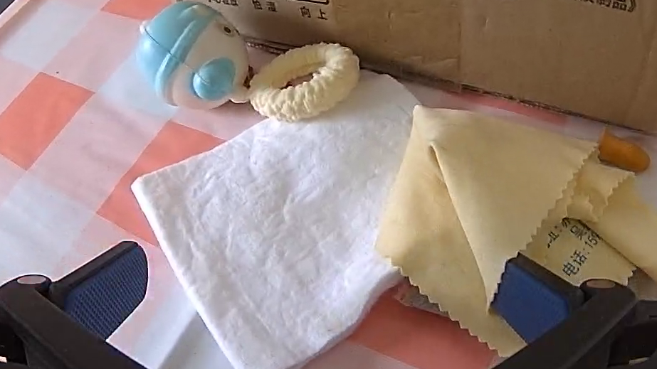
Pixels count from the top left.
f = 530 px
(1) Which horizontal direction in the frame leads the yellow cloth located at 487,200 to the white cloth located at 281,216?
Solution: Left
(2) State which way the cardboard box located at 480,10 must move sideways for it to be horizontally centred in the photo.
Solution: Left
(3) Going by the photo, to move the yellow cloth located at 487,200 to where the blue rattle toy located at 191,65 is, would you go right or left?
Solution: Left
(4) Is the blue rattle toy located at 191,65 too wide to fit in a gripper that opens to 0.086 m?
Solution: No
